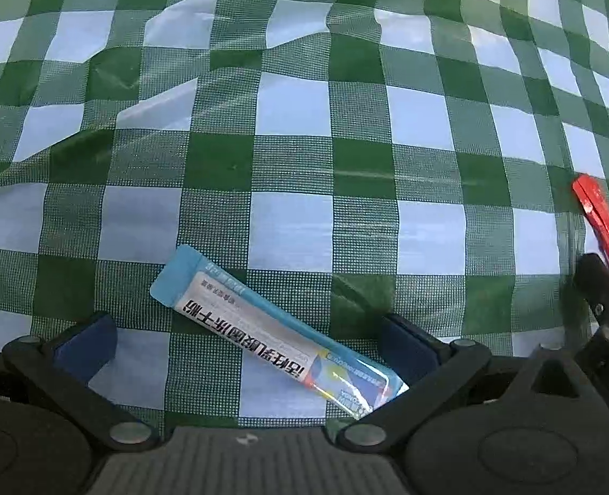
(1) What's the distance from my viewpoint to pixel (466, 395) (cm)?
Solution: 8.2 centimeters.
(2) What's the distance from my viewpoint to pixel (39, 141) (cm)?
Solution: 14.3 centimeters.
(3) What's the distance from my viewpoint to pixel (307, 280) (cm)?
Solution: 14.8 centimeters.
